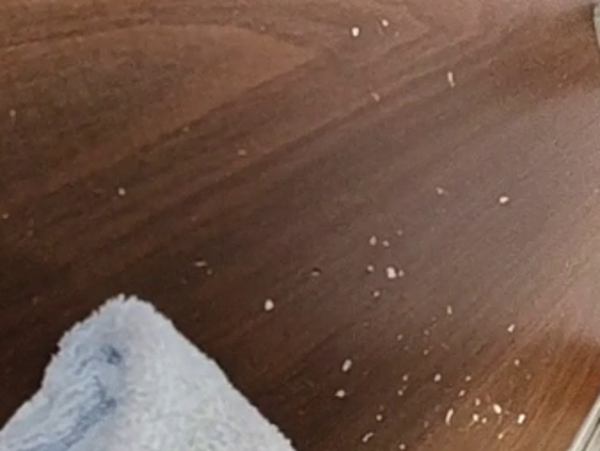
Tell me the distance from the camera to the point at column 529, row 283.
31.1 centimetres.
Where along the depth axis is the point at column 215, row 199, counting from the camera?
16.7 centimetres.
depth from camera for the point at column 547, row 320
32.7 centimetres.
Report the depth value at the point at column 178, row 50.
16.2 centimetres.
what is distance of the point at column 281, row 348 to the camera
18.0 centimetres.
Which one is closer to the lens, the point at column 597, row 213 or the point at column 210, row 297, in this image?
The point at column 210, row 297.
